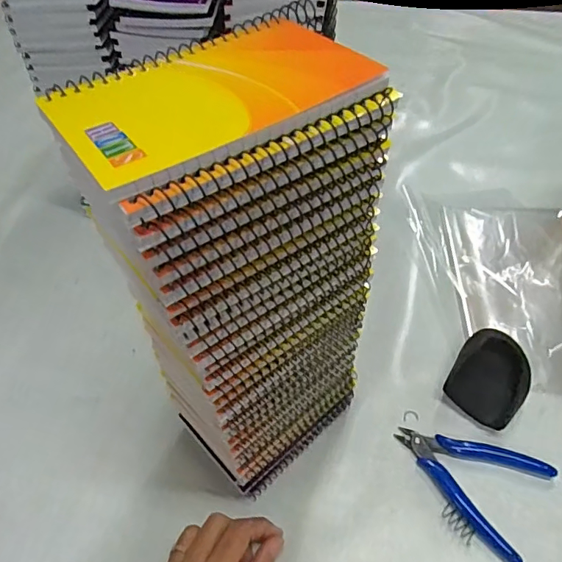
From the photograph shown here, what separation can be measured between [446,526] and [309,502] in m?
0.108

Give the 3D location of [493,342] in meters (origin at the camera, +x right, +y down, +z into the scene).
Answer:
(0.200, 0.058, 0.450)

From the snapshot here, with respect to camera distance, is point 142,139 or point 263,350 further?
point 263,350

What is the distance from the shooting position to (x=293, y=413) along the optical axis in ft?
1.184

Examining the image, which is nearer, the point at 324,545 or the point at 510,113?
the point at 324,545

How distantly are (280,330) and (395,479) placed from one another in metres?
0.206

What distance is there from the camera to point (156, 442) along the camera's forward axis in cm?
42.7

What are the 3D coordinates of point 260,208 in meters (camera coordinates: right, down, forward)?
(-0.009, -0.031, 0.202)

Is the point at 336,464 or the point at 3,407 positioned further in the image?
the point at 3,407

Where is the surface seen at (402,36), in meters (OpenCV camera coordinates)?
(0.244, -0.491, 0.969)

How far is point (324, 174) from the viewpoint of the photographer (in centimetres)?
21.3

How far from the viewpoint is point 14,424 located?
0.440m

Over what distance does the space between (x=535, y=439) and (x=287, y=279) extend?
30.9 centimetres

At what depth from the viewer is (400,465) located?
1.325ft

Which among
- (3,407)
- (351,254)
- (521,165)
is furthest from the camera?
(521,165)

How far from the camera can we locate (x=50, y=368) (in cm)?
47.9

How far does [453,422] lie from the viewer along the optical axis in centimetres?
42.9

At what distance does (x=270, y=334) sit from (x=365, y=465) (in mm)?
199

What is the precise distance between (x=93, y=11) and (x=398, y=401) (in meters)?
0.465

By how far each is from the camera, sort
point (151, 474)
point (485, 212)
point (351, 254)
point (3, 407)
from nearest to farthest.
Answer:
1. point (351, 254)
2. point (151, 474)
3. point (3, 407)
4. point (485, 212)

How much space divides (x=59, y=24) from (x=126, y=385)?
1.180ft

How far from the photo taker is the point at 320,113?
0.653 ft

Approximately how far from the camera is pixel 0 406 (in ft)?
1.483
